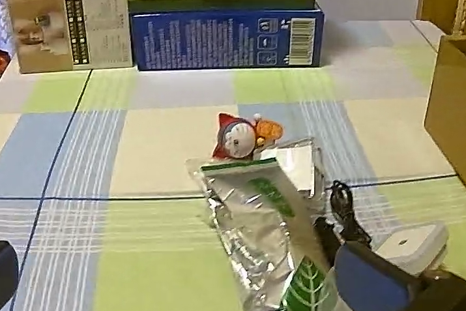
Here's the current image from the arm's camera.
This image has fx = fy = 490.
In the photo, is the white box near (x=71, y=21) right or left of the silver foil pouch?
left
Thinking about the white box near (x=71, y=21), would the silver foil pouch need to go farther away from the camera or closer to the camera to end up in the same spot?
farther
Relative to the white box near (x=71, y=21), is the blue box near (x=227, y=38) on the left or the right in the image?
right
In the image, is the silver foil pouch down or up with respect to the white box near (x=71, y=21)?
down
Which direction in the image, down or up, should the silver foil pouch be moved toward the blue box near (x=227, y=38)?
up
